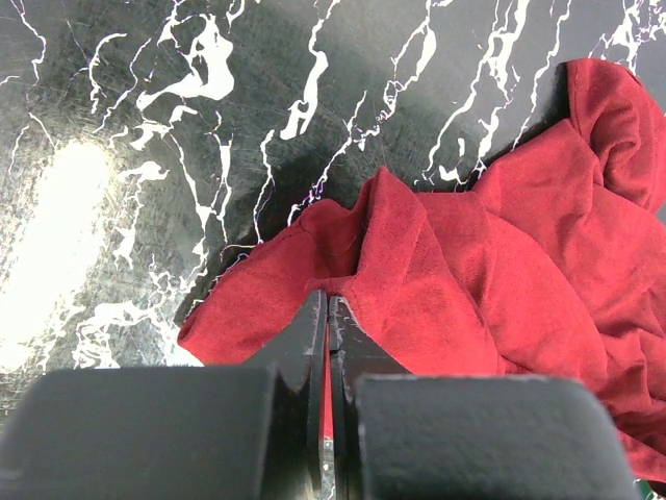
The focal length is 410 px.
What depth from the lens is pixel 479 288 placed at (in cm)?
25.6

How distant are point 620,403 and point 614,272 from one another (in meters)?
0.131

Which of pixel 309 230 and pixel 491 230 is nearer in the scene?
pixel 309 230

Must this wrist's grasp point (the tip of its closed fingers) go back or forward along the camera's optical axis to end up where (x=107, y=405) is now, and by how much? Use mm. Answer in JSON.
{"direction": "back", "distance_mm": 117}

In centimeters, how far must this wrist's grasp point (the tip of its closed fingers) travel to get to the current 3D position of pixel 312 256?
6.7

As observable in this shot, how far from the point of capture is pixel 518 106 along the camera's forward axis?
0.281 meters

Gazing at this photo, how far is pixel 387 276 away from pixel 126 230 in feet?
0.448

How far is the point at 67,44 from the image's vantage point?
18.4cm

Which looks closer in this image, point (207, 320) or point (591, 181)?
point (207, 320)

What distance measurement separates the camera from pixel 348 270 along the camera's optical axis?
20.9 centimetres

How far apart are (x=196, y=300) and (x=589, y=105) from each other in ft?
0.966

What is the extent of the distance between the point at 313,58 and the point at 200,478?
0.761 feet

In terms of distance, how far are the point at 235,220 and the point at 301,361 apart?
0.514 feet

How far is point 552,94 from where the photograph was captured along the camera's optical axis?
0.289 meters

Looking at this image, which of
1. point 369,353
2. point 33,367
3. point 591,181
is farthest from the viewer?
point 591,181

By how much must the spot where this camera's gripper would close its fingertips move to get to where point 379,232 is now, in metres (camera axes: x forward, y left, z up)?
(0.038, -0.023, 0.029)

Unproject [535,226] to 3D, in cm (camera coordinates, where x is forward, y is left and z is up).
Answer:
(29.7, -14.8, 2.0)

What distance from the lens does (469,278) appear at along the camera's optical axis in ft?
0.827

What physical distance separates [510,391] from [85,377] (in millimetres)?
36

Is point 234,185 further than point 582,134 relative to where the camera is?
No

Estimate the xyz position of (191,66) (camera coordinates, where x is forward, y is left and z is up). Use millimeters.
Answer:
(204, 72, 95)

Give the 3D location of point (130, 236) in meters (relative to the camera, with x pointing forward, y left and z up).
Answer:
(0.211, 0.107, 0.009)

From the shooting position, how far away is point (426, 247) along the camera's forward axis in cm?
21.7

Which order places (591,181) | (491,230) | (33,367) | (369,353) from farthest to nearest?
(591,181), (491,230), (33,367), (369,353)

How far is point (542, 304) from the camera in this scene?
29.9 centimetres

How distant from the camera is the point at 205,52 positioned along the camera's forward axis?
0.673 feet

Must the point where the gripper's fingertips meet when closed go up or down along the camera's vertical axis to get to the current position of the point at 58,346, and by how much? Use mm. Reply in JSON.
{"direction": "down", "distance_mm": 29}
